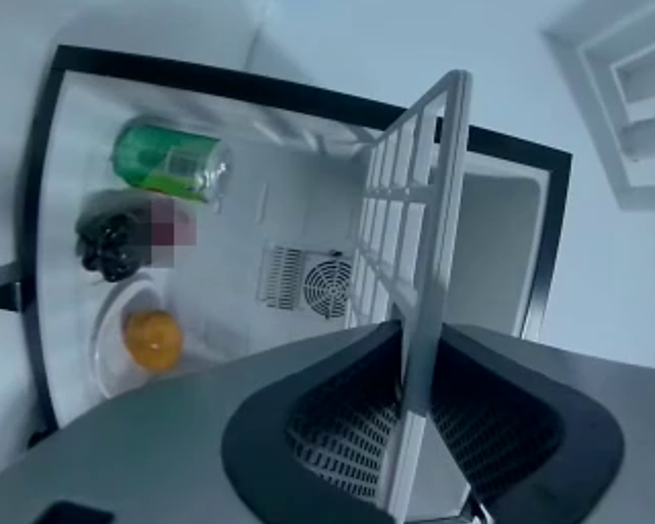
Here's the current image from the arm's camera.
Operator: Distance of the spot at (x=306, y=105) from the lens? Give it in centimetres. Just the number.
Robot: 19
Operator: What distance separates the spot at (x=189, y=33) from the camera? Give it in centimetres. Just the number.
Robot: 40
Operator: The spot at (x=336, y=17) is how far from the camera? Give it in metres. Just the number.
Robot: 0.63
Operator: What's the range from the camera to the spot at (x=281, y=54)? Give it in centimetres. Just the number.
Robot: 66
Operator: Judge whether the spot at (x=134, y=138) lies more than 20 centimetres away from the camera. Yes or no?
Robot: Yes
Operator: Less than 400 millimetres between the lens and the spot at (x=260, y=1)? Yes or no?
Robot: No
